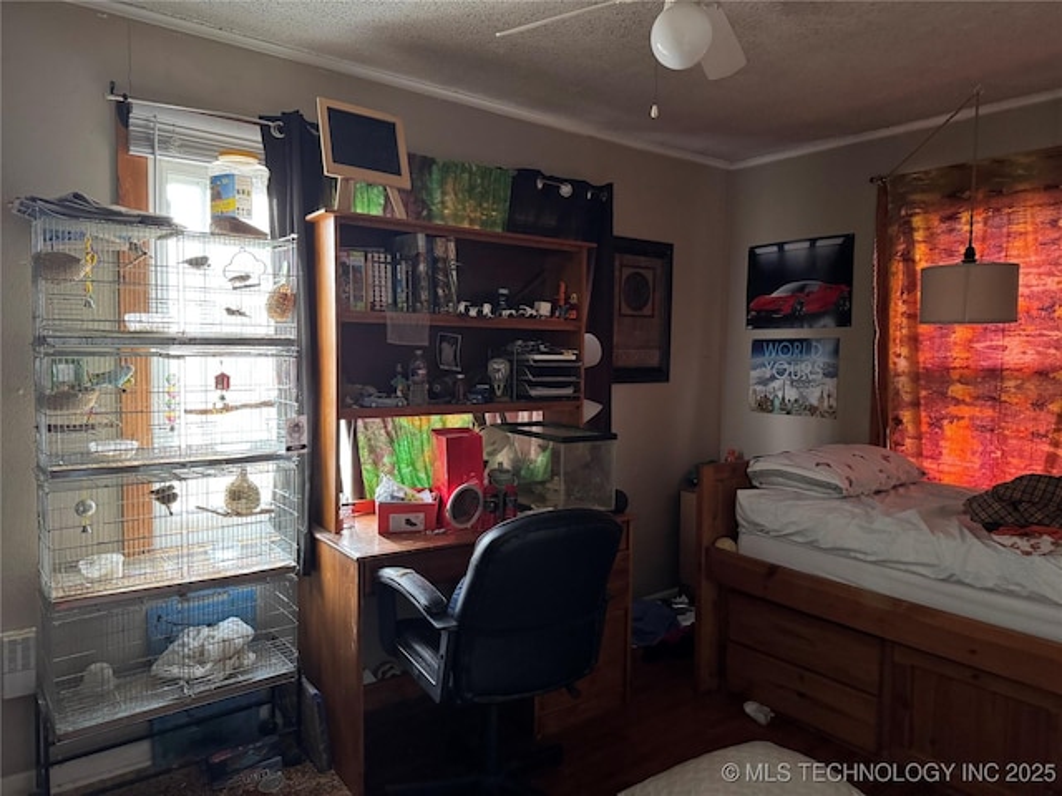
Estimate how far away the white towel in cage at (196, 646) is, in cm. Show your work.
Opposite edges: (152, 665), (252, 640)
True size ≈ 32.3 cm
Apparent size = √((252 − 152)² + (665 − 640)²) = 103 px
Focal length ≈ 750 px
Distance = focal length × true size ÷ apparent size = 750 × 32.3 ÷ 103 = 235.2 cm
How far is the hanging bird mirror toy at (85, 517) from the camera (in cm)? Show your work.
Opposite edges: (85, 498), (85, 534)
True size ≈ 10.7 cm
Apparent size = 534 − 498 = 36 px
Distance = focal length × true size ÷ apparent size = 750 × 10.7 ÷ 36 = 222.9 cm
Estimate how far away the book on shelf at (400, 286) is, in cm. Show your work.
Opposite edges: (400, 256), (401, 311)
True size ≈ 19.5 cm
Apparent size = √((401 − 400)² + (311 − 256)²) = 55 px
Distance = focal length × true size ÷ apparent size = 750 × 19.5 ÷ 55 = 265.9 cm
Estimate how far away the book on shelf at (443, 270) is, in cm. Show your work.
Opposite edges: (444, 236), (445, 312)
True size ≈ 28.0 cm
Apparent size = √((445 − 444)² + (312 − 236)²) = 76 px
Distance = focal length × true size ÷ apparent size = 750 × 28.0 ÷ 76 = 276.3 cm
